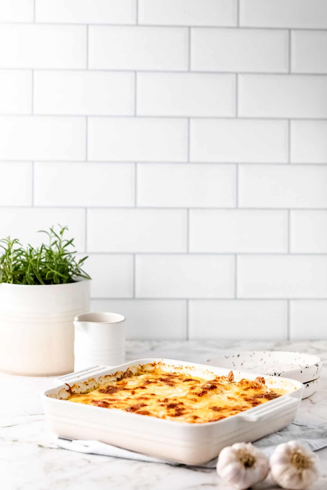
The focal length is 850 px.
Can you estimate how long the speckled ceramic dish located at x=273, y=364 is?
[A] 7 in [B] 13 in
[A] 7 in
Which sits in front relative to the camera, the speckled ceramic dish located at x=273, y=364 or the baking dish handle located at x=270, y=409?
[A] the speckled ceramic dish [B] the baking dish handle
[B] the baking dish handle
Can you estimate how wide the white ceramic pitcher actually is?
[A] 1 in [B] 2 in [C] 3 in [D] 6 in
[C] 3 in
